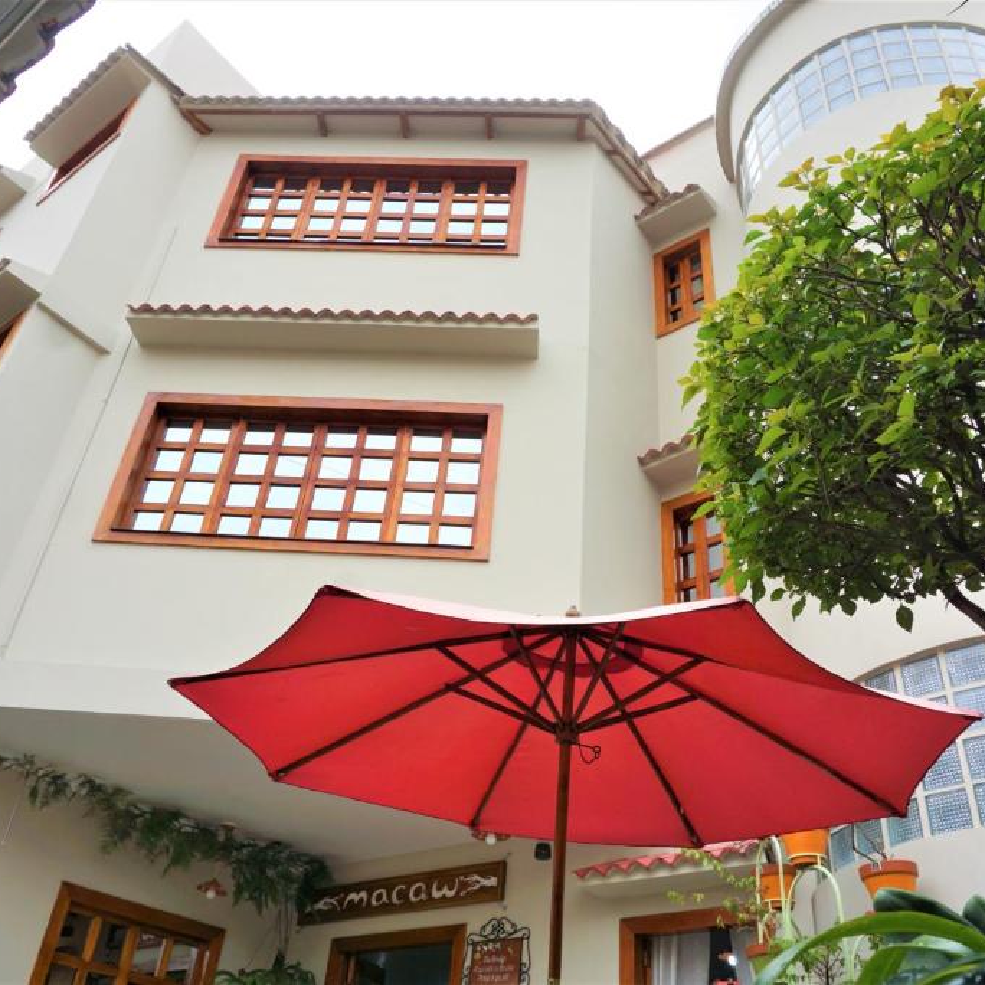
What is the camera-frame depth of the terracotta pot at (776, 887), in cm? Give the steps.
Edge pixels: (776, 864), (776, 910)
True size across the view ~ 25.6 cm
Size in pixels = 910 - 864 = 46 px
Focal length ~ 950 px
Distance from the camera = focal length * true size / size in pixels = 950 * 25.6 / 46 = 528.7 cm
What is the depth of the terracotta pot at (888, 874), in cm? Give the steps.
Edge pixels: (860, 879), (919, 871)
True size across the view ~ 32.3 cm
Size in pixels = sqrt((919 - 860)**2 + (879 - 871)**2) = 60 px
Distance from the camera = focal length * true size / size in pixels = 950 * 32.3 / 60 = 511.4 cm
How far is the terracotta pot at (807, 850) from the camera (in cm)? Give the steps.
Edge pixels: (780, 847), (829, 847)
True size across the view ~ 26.8 cm
Size in pixels = 829 - 780 = 49 px
Distance from the camera = focal length * true size / size in pixels = 950 * 26.8 / 49 = 519.6 cm
